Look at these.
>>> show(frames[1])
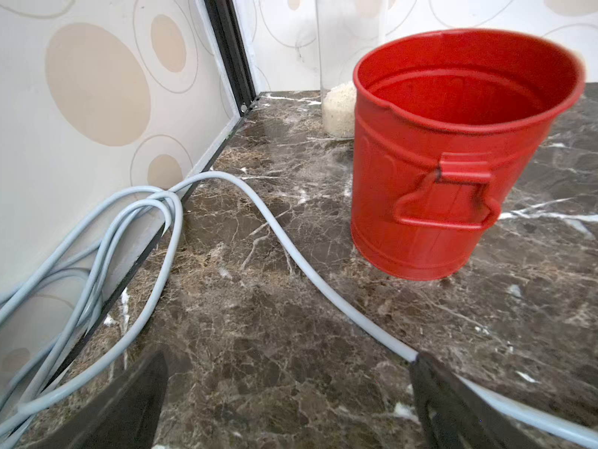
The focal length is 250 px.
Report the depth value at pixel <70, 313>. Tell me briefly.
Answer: 22.7 centimeters from the camera.
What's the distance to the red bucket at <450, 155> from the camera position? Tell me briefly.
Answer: Somewhere near 10.5 centimeters.
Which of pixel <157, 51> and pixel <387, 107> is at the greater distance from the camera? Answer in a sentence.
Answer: I'd go with pixel <157, 51>.
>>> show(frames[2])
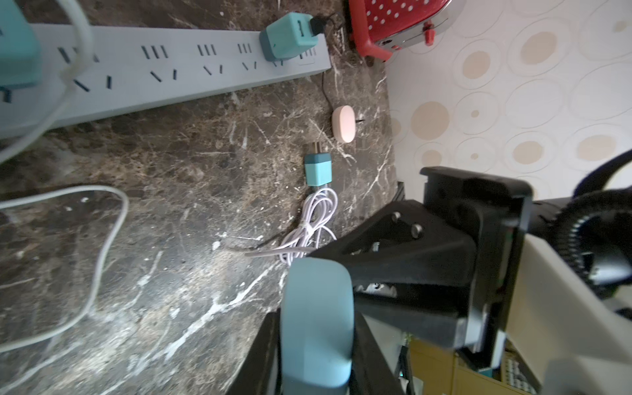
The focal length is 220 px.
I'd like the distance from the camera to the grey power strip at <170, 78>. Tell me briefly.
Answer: 16.4 centimeters from the camera.
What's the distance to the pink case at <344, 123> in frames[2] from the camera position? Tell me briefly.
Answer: Roughly 38.4 centimeters.
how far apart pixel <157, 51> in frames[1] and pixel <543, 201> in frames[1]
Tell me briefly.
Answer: Approximately 41.9 centimeters.
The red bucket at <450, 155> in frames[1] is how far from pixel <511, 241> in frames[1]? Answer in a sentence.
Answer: The distance is about 13.4 centimeters.
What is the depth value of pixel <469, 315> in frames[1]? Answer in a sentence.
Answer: I'd say 16.6 centimeters.
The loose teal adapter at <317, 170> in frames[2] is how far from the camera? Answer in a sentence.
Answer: It's 32.4 centimeters away.
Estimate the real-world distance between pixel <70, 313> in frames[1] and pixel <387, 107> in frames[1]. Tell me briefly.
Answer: approx 30.8 centimeters
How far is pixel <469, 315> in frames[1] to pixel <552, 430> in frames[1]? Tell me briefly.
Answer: Just about 5.7 centimeters.
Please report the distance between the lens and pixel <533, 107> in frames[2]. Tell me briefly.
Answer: Approximately 53.6 centimeters.
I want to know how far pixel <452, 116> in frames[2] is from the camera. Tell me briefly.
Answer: Maybe 63.3 centimeters.
